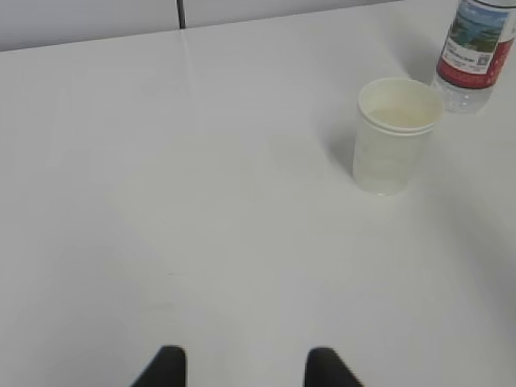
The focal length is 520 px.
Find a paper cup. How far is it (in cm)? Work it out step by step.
Position in the image: (394, 134)
Edges: (361, 187), (412, 78)
Size in pixels = sqrt((412 - 361)^2 + (187 - 78)^2) = 120 px
Physical size ≈ 10.3 cm
Depth = focal length * physical size / size in pixels = 520 * 10.3 / 120 = 44.6 cm
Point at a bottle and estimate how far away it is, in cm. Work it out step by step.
Position in the image: (480, 55)
Edges: (445, 38), (505, 62)
Size in pixels = sqrt((505 - 445)^2 + (62 - 38)^2) = 65 px
Physical size ≈ 6.2 cm
Depth = focal length * physical size / size in pixels = 520 * 6.2 / 65 = 49.6 cm
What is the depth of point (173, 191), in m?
0.484
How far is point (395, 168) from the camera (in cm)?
45.4
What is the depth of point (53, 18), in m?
0.691
